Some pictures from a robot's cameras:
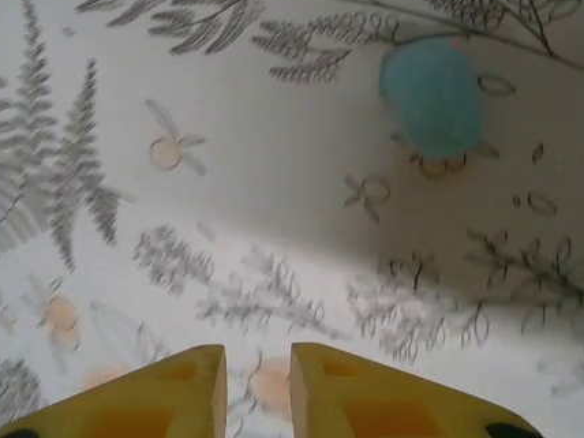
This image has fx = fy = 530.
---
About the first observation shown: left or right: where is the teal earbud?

right

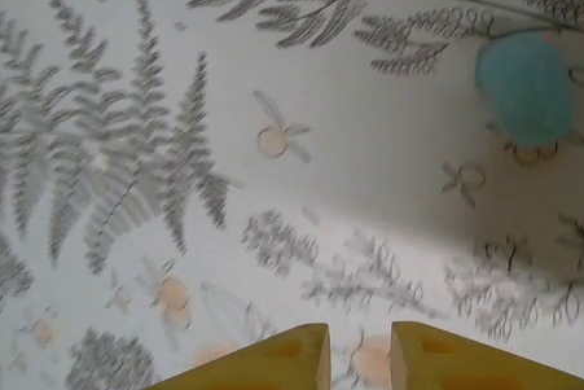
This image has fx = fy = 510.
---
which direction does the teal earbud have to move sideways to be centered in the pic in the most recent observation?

left

